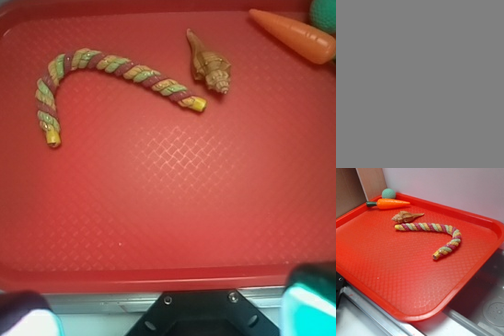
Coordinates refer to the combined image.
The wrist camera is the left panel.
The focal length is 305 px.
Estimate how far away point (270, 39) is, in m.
0.307
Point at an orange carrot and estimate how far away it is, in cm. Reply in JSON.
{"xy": [301, 35], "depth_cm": 28.9}
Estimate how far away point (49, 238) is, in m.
0.285
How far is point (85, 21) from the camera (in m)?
0.304
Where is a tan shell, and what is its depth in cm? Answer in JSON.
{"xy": [210, 62], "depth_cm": 28.0}
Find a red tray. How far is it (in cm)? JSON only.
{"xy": [170, 217], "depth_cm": 29.0}
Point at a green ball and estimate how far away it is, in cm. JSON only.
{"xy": [330, 11], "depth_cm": 28.3}
